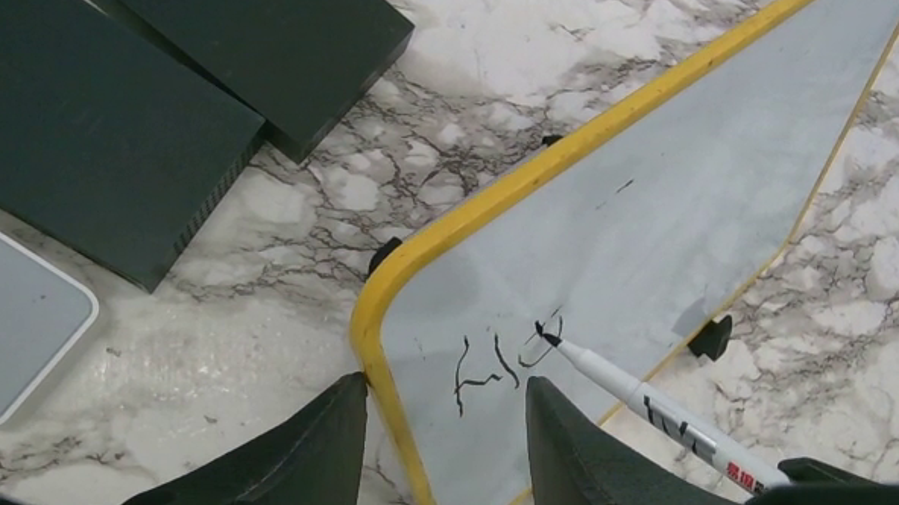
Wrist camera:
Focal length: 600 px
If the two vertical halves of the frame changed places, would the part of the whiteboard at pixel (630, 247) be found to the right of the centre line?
No.
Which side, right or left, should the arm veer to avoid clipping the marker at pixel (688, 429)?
Left.
